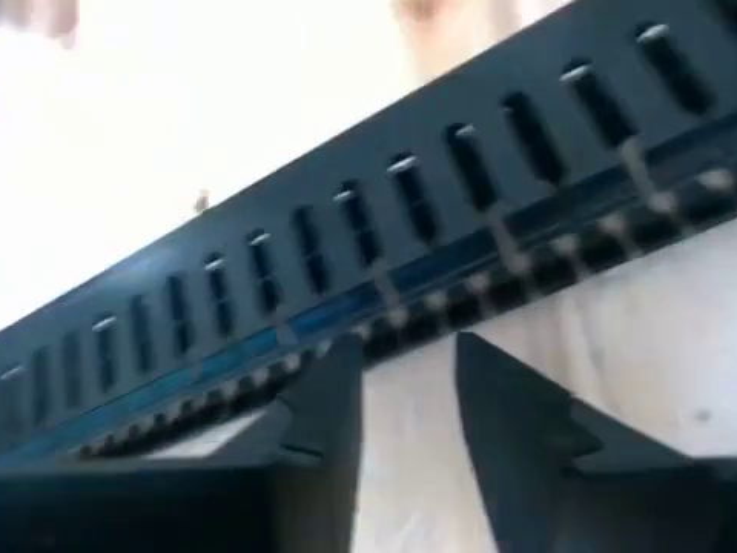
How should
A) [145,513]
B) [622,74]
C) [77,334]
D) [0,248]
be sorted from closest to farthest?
[145,513] → [622,74] → [77,334] → [0,248]

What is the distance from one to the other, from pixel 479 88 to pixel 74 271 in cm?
20.6

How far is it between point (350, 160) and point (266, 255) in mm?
39

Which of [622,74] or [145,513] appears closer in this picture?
[145,513]

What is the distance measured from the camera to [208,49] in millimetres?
230

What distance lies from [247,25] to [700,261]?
7.87 inches

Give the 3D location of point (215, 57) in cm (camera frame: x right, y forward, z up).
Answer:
(-6.9, 22.6, 9.9)

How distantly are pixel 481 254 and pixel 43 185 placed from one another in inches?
9.62

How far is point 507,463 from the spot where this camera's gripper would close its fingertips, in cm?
3.4

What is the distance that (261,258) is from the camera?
15.5 centimetres

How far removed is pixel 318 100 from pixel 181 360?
111 millimetres

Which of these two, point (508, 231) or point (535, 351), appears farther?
point (535, 351)

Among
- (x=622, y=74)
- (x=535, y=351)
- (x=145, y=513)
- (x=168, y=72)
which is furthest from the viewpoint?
(x=168, y=72)

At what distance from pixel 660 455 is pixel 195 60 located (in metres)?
0.24

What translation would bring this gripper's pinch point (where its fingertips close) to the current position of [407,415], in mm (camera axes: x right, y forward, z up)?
(1, 49, -25)

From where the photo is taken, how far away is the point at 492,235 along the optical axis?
0.412ft

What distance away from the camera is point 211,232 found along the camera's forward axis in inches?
6.40

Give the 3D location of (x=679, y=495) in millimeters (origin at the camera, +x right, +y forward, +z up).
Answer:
(27, 42, -19)

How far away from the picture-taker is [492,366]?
87mm

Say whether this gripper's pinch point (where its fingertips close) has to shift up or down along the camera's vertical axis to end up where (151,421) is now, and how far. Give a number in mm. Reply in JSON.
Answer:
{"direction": "down", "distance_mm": 29}

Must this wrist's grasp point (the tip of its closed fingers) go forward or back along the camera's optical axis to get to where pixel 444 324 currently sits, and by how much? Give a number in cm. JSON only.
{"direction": "forward", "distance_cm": 4.2}

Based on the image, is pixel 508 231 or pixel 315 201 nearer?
pixel 508 231

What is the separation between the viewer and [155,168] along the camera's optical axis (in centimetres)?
22.9

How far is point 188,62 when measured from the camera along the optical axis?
0.767 ft

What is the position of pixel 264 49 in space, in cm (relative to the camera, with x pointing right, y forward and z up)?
(-4.4, 21.4, 9.7)

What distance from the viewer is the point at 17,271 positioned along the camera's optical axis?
25.8cm

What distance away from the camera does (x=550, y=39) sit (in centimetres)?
12.8
